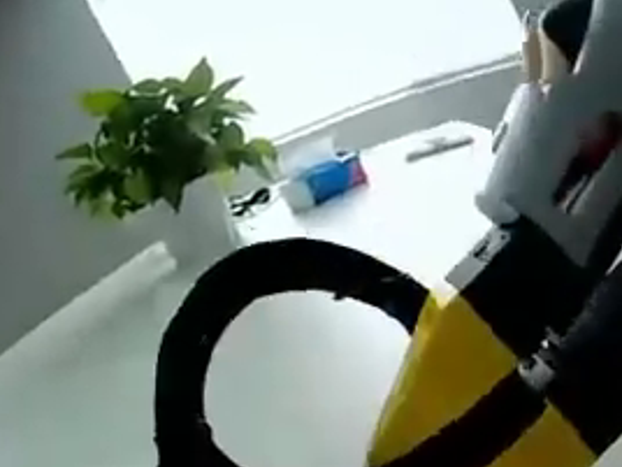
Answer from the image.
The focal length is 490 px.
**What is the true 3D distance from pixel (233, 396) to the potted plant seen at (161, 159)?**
Roughly 22.8 inches in a straight line.

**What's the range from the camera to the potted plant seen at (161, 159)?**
I'd say 30.0 inches.

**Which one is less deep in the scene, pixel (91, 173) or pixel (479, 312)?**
pixel (479, 312)

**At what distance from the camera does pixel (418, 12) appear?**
About 79.5 inches from the camera.

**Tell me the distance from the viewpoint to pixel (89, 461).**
9.5 inches, roughly.

